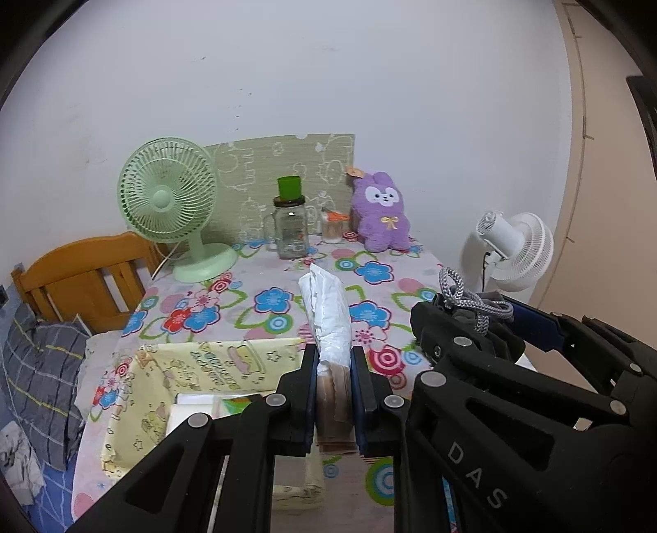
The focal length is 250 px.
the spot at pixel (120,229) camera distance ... 54.0 cm
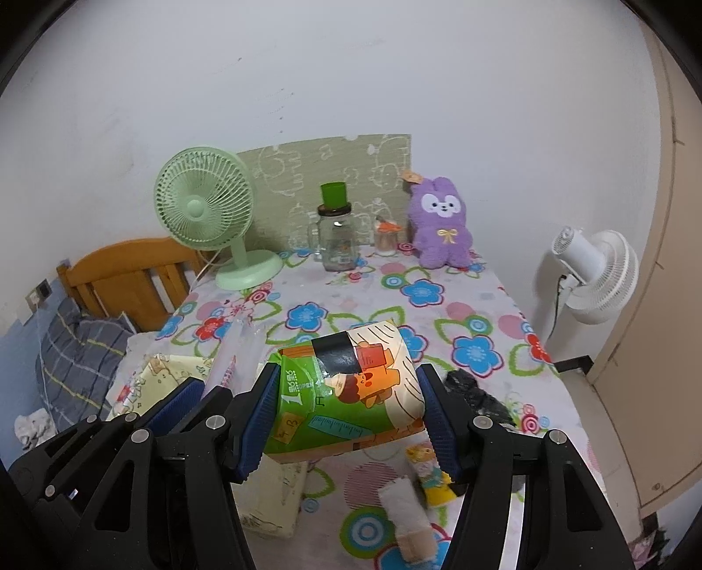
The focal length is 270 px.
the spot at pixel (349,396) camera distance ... 10.6 cm
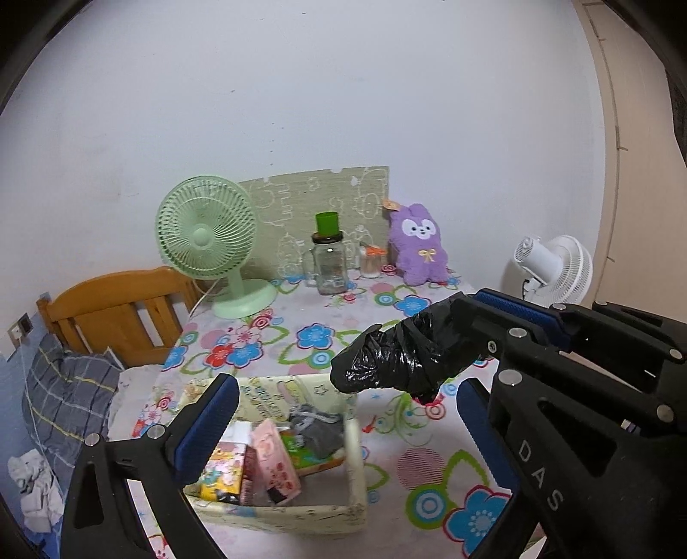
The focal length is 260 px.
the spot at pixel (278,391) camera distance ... 27.4 cm
